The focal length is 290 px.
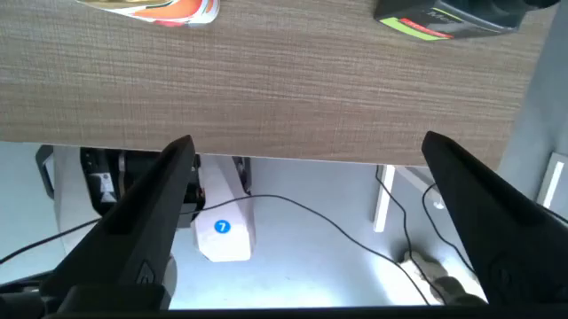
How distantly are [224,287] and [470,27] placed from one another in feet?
4.225

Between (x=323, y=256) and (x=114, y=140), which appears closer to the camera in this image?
(x=114, y=140)

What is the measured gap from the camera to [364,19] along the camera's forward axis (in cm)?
24.7

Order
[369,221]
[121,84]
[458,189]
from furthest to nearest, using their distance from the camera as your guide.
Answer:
1. [369,221]
2. [121,84]
3. [458,189]

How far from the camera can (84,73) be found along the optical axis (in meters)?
0.235

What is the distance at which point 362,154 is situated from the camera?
28.9cm

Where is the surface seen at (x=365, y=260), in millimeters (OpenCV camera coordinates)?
(356, 453, 1267)

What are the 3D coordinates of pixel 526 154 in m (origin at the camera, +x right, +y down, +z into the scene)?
(1.050, -0.013, 1.246)

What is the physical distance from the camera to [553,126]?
47.88 inches

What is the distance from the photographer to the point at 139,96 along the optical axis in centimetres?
24.5

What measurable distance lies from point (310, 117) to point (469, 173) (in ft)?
0.600

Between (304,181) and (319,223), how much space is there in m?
0.210

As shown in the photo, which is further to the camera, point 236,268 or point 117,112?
point 236,268

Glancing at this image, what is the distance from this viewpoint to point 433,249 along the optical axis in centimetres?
127.7

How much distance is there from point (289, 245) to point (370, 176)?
1.413ft

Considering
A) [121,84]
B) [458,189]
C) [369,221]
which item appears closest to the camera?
[458,189]

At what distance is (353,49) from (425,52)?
68mm

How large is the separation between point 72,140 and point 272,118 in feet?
0.580

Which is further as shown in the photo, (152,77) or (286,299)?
(286,299)

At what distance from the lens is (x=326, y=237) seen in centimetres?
120.8

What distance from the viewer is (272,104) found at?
260 millimetres

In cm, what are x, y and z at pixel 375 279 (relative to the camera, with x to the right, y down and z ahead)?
(41.5, 55.1, 130.4)

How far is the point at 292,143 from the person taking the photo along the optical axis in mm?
275
